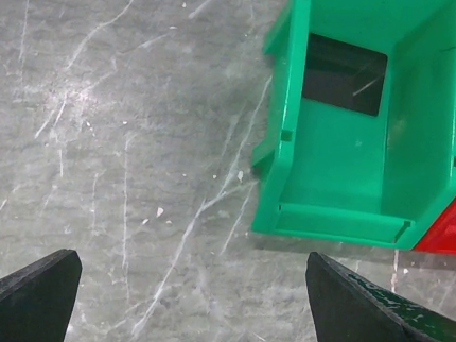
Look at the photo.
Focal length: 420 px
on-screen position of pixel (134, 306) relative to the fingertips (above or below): Below.
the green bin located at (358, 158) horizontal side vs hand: Right.
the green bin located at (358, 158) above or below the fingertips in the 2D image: Above.
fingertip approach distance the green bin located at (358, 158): 7in.
